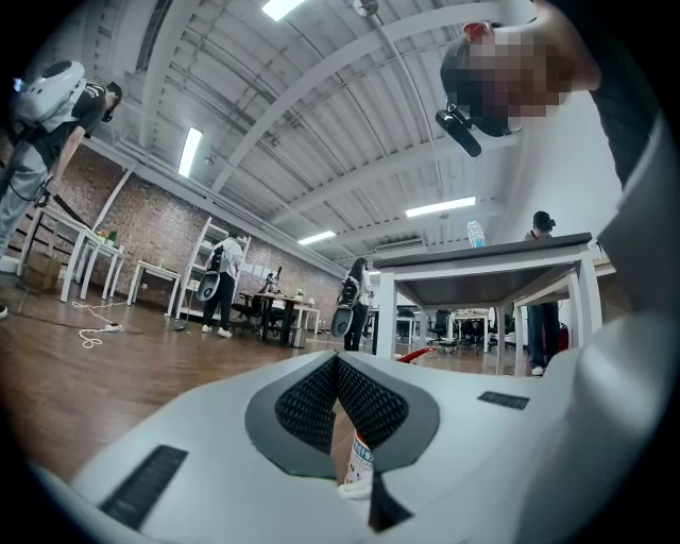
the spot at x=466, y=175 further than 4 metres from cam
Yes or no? no
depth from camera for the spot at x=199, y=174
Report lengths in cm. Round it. 264
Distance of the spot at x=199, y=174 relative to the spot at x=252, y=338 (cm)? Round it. 373
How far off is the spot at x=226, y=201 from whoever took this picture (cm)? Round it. 301
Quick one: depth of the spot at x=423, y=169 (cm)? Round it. 233
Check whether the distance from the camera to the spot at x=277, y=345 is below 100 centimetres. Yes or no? no
